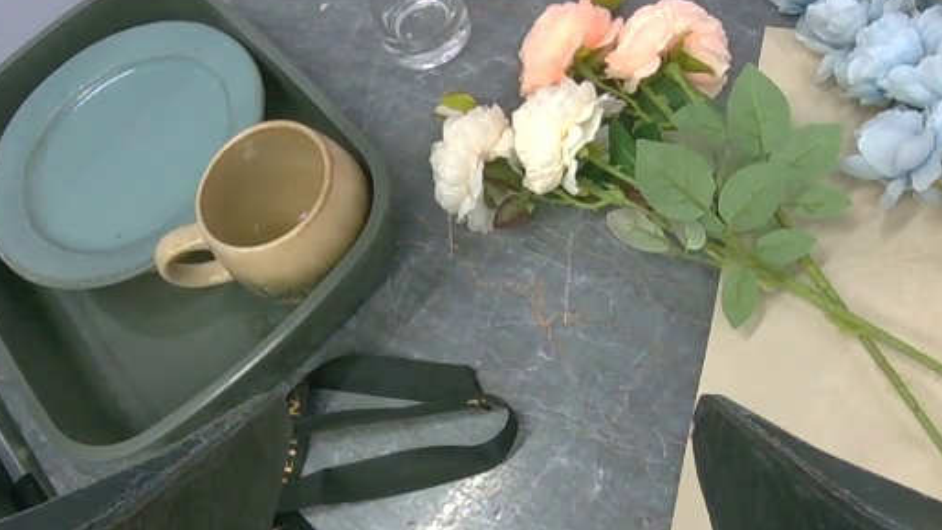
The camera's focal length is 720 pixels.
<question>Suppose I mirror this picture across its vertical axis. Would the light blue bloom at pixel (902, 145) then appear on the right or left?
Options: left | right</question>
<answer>left</answer>
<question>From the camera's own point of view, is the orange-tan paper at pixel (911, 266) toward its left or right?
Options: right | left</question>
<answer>right</answer>
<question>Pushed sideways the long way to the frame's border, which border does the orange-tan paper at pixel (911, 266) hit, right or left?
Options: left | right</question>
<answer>left</answer>
